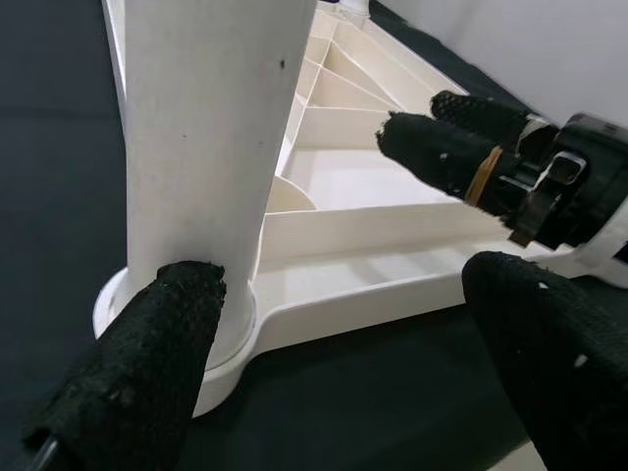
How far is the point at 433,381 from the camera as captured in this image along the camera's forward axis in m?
0.194

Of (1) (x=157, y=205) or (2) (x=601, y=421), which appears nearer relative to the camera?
(2) (x=601, y=421)

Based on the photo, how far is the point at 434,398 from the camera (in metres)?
0.188

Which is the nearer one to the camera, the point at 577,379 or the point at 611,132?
the point at 577,379

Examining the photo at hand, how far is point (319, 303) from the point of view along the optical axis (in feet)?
0.556

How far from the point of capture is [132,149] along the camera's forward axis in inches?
3.51

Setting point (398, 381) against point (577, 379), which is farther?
point (398, 381)

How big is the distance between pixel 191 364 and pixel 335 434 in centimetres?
10.8

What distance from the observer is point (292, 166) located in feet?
0.940

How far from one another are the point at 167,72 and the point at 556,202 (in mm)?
140

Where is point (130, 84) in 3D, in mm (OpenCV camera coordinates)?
(-39, -32, 83)

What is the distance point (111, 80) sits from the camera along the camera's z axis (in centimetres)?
30.2

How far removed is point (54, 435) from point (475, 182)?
0.155 meters

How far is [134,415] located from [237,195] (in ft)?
0.174

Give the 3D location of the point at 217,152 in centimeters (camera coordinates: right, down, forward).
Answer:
(-2.2, -1.8, 8.8)

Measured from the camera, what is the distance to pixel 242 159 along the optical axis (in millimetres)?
91

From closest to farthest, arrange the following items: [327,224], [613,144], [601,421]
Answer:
[601,421] → [613,144] → [327,224]

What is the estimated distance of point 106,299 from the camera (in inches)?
5.70

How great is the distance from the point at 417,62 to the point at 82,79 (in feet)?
1.080

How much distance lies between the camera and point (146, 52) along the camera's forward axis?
0.254 ft

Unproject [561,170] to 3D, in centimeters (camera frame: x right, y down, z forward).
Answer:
(8.9, -2.4, 14.4)

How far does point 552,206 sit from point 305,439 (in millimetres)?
131

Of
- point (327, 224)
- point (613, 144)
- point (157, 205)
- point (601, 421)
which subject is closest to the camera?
point (601, 421)
